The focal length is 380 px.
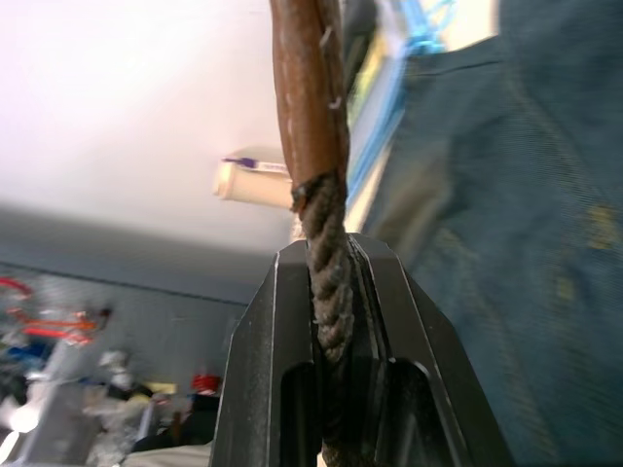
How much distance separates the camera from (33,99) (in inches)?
30.80

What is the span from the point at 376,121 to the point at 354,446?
0.476 m

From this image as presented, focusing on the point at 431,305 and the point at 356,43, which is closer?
the point at 431,305

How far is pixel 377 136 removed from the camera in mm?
494

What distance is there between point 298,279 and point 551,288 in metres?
0.171

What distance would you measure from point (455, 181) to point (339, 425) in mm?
250

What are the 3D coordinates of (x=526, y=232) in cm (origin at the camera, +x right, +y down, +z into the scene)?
(11.9, 0.3, 21.2)

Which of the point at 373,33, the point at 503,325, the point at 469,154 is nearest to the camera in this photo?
the point at 503,325

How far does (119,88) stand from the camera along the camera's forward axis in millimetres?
761

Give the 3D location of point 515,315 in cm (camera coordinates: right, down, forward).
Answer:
(11.1, 4.9, 20.8)

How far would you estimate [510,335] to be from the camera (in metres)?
0.208

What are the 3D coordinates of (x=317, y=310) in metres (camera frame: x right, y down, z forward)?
(0.001, 0.013, 0.061)

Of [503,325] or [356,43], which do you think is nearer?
[503,325]

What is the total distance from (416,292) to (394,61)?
420 millimetres

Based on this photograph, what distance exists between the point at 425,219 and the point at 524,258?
11.5 cm

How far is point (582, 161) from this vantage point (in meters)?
0.182

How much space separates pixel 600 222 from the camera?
0.167 metres

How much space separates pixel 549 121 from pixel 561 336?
4.42 inches

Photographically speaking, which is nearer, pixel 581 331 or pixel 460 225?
pixel 581 331

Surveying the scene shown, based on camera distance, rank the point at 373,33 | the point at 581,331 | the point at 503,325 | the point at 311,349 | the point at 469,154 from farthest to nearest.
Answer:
the point at 373,33
the point at 469,154
the point at 503,325
the point at 581,331
the point at 311,349

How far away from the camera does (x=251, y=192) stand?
784 millimetres

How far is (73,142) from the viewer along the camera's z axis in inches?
32.20

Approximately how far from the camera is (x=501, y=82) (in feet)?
0.813
